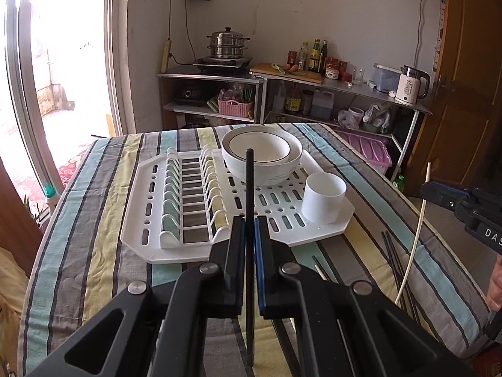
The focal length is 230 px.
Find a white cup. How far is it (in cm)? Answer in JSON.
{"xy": [323, 202], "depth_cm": 34.0}
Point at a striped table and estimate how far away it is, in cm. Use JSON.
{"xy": [103, 238], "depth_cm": 30.5}
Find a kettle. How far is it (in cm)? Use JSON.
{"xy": [411, 84], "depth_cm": 108.7}
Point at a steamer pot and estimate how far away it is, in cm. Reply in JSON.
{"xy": [227, 44], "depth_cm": 139.3}
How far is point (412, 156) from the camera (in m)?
1.382
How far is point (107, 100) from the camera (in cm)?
124.8
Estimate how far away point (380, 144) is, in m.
1.533
